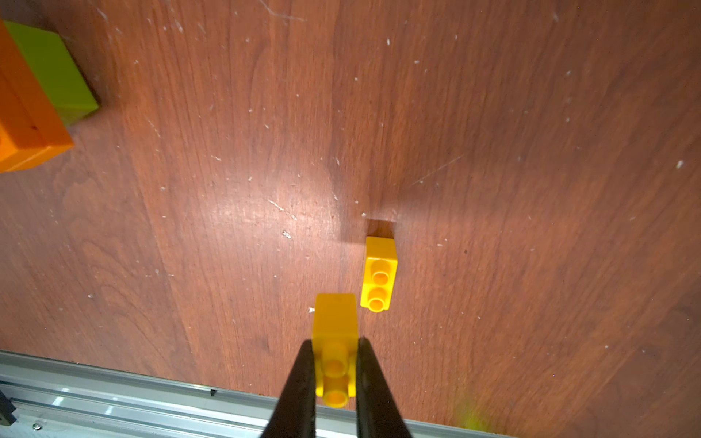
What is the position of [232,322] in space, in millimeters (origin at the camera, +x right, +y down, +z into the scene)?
(-79, 75, 182)

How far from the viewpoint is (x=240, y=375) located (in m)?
0.21

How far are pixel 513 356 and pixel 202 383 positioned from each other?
0.25 m

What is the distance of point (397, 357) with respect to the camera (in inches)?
6.89

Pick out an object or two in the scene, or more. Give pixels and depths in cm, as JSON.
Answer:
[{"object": "small yellow lego brick", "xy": [335, 322], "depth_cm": 9.2}, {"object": "aluminium rail", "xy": [114, 398], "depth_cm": 25.2}]

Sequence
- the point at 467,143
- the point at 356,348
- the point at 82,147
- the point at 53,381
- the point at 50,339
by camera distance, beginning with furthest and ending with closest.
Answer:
the point at 53,381 → the point at 50,339 → the point at 82,147 → the point at 467,143 → the point at 356,348

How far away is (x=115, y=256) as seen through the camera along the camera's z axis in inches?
6.59

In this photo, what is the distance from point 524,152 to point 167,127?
0.556ft

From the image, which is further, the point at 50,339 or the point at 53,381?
the point at 53,381

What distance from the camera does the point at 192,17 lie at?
0.335ft

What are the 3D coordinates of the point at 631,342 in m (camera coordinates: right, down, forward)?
(0.173, 0.070, 0.145)

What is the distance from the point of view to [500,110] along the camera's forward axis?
0.10 metres

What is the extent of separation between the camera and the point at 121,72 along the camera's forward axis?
0.12m

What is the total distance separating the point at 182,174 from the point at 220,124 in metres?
0.04

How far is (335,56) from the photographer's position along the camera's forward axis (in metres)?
0.10

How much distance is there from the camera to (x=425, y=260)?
13.7 centimetres

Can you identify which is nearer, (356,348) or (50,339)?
(356,348)

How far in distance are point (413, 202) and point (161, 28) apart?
13.3 cm
